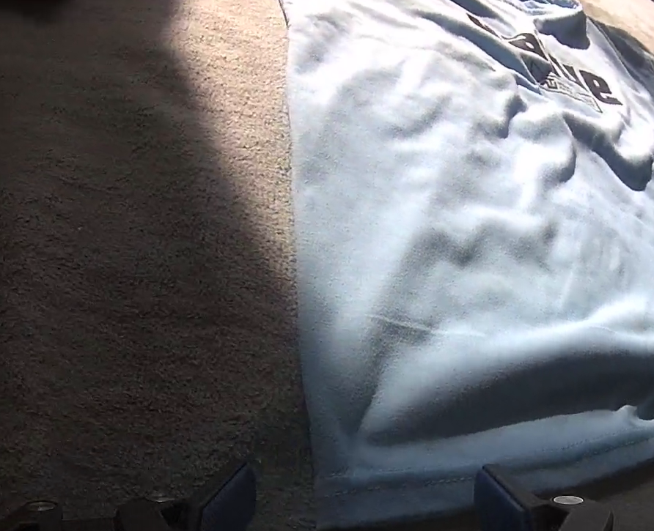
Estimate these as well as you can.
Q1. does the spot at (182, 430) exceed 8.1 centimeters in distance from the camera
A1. yes

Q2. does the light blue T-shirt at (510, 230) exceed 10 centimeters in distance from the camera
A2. yes

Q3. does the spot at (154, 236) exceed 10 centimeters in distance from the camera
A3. yes

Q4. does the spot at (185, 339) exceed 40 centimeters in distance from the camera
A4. no

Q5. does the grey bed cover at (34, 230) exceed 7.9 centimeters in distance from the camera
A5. yes

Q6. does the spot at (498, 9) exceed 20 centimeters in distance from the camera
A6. yes

